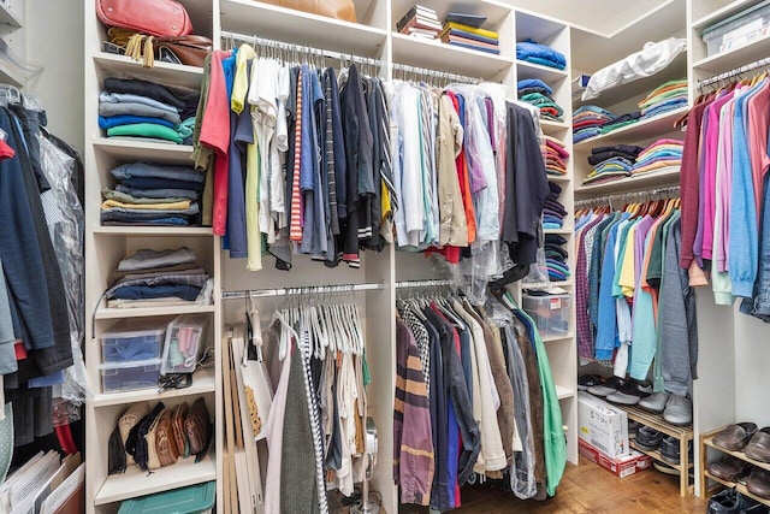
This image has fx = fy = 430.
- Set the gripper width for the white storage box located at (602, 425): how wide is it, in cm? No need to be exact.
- The white storage box located at (602, 425): about 26 centimetres.
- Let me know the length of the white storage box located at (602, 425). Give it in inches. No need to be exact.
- 16 inches end to end.
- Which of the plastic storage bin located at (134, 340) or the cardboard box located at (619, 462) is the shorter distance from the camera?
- The plastic storage bin is nearer.
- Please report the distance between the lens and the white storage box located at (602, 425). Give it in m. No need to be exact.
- 2.23 metres.
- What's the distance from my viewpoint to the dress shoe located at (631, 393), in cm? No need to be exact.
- I'd estimate 237 centimetres.
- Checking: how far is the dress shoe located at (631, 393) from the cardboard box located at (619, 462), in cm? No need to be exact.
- My estimate is 41 centimetres.
